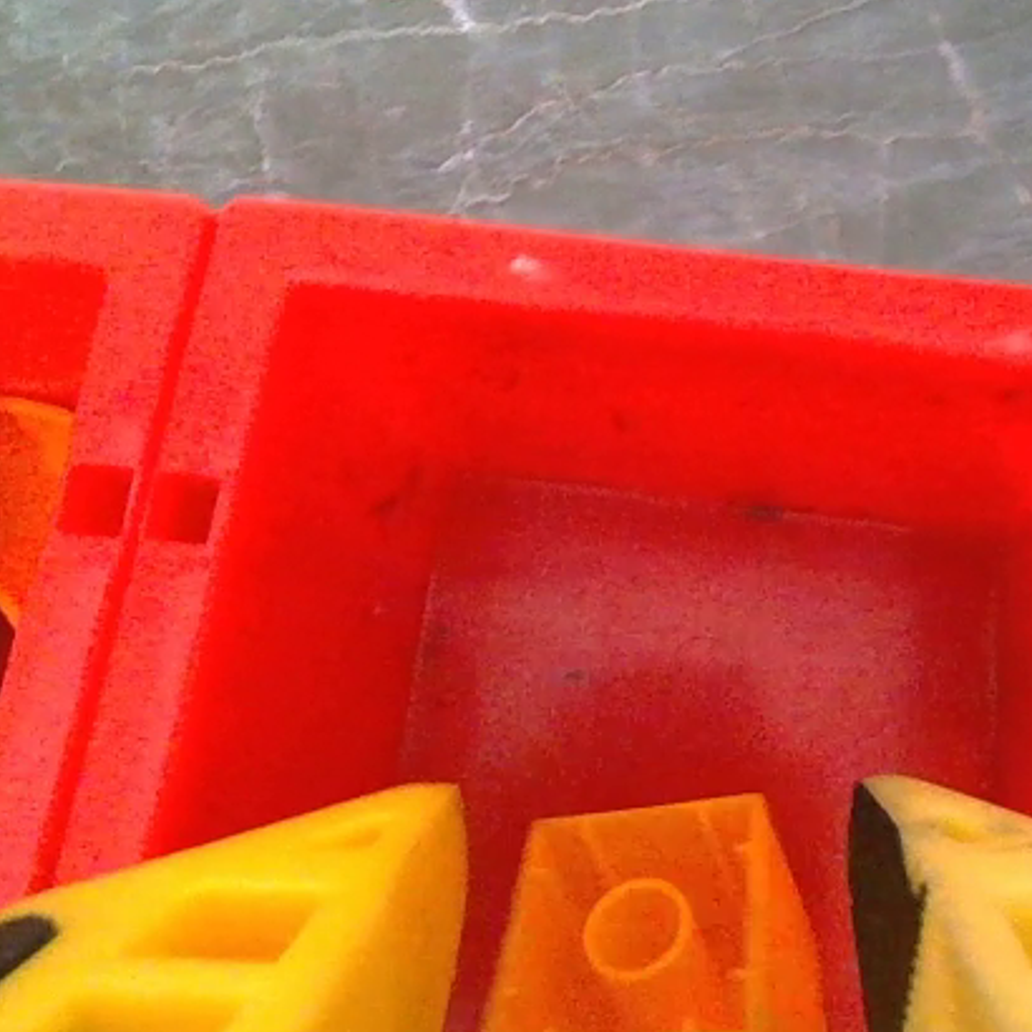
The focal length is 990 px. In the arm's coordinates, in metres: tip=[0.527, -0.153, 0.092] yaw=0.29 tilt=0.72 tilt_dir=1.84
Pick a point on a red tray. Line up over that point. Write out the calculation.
Red tray: at (743, 303)
Going straight down, the gripper lands at: (639, 795)
Error right in the picture ≈ 0.011 m
Error up in the picture ≈ 0.052 m
Picture right, in the arm's axes = (cos(yaw), sin(yaw)) = (cos(0.29), sin(0.29)) = (0.958, 0.286)
Picture up, in the arm's axes = (-sin(yaw), cos(yaw)) = (-0.286, 0.958)
Move = error right × picture right + error up × picture up = 0.011 × (0.958, 0.286) + 0.052 × (-0.286, 0.958) = (-0.004, 0.053) m
Goal = tip + move = (0.527, -0.153) + (-0.004, 0.053) = (0.523, -0.100) m
Length of the move = √((-0.004)² + 0.053²) = 0.053 m
Lined up already (within 0.02 m)? 0.053 ≥ 0.02, so no
